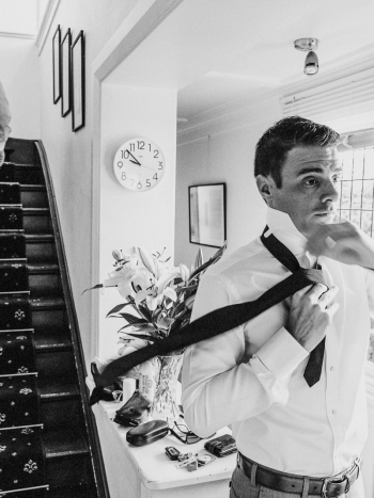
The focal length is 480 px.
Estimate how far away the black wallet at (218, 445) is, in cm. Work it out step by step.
Endpoints: (206, 451), (235, 440)
True span ≈ 11.3 cm
Span in pixels = √((235 − 206)² + (451 − 440)²) = 31 px
Depth = focal length × true span ÷ span in pixels = 480 × 11.3 ÷ 31 = 175.0 cm
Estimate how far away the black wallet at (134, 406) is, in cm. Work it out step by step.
Endpoints: (146, 398), (120, 425)
True span ≈ 16.0 cm
Span in pixels = √((146 − 120)² + (425 − 398)²) = 37 px
Depth = focal length × true span ÷ span in pixels = 480 × 16.0 ÷ 37 = 207.6 cm
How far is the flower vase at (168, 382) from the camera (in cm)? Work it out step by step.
Endpoints: (168, 356), (165, 419)
True span ≈ 27.0 cm
Span in pixels = √((168 − 165)² + (419 − 356)²) = 63 px
Depth = focal length × true span ÷ span in pixels = 480 × 27.0 ÷ 63 = 205.7 cm
